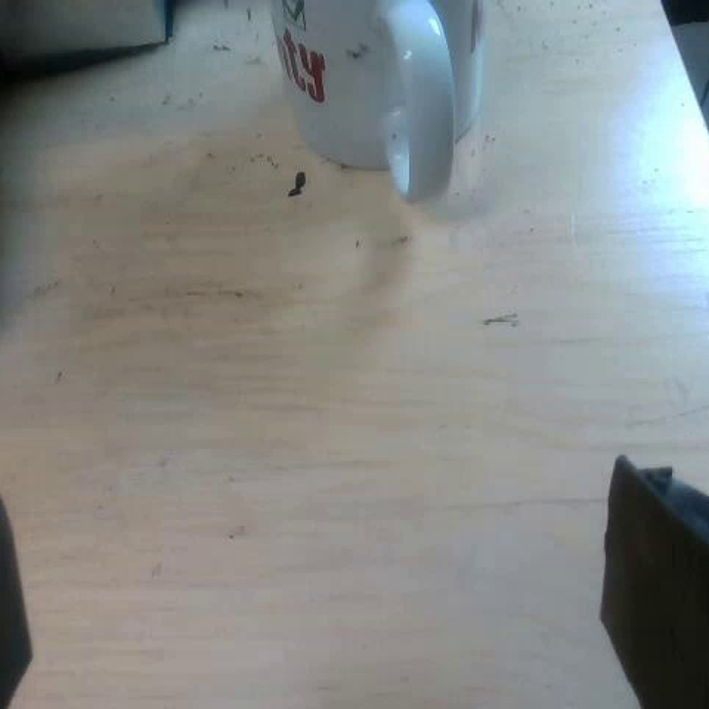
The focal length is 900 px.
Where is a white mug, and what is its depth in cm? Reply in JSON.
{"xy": [381, 73], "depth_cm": 33.0}
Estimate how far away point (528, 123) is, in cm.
38.0
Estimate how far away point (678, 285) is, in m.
0.33
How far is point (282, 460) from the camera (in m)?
0.31
